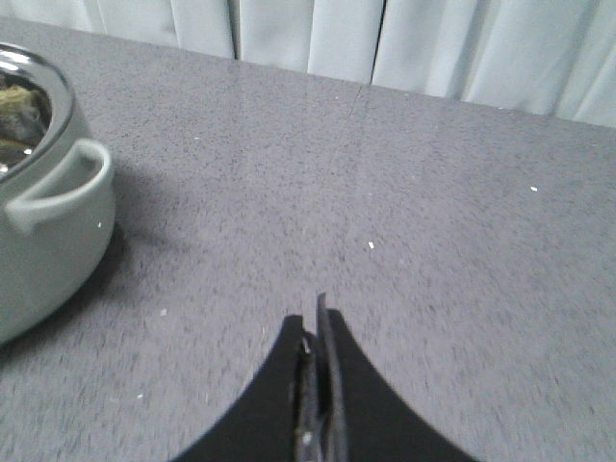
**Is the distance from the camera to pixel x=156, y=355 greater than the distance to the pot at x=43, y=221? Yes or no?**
yes

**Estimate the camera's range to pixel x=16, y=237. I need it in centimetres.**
around 28.4 cm

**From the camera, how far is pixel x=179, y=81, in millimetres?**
around 632 mm

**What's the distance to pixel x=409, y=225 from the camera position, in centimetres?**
around 45.6 cm

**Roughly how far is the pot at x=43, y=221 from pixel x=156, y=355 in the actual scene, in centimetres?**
around 11.9 cm

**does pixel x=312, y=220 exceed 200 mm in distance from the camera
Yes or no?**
yes

